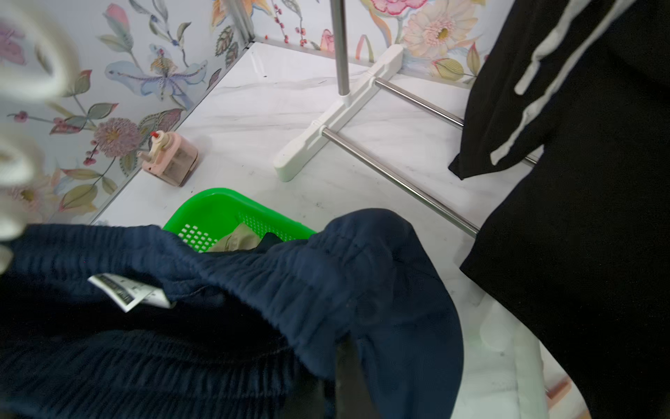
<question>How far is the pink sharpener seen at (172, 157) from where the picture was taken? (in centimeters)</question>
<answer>Roughly 44.2 cm from the viewpoint.</answer>
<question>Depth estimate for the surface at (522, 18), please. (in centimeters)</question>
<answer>Roughly 28.6 cm from the viewpoint.</answer>
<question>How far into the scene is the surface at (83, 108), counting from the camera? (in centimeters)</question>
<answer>The surface at (83, 108) sits about 47.0 cm away.</answer>
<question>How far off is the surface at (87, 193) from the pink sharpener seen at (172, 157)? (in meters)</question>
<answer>My estimate is 0.264 m.</answer>
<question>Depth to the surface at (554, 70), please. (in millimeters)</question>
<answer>218 mm, roughly.</answer>
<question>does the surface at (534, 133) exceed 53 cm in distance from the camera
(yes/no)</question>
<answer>no</answer>
